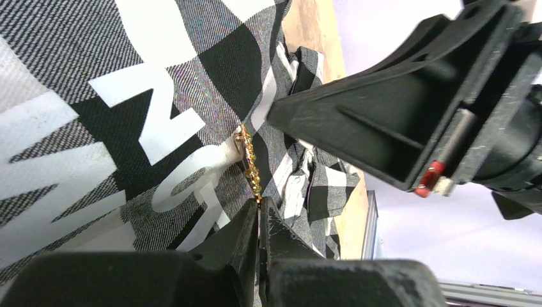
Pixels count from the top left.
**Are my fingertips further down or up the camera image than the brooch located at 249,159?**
Down.

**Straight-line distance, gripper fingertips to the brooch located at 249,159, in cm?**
Around 2.4 cm.

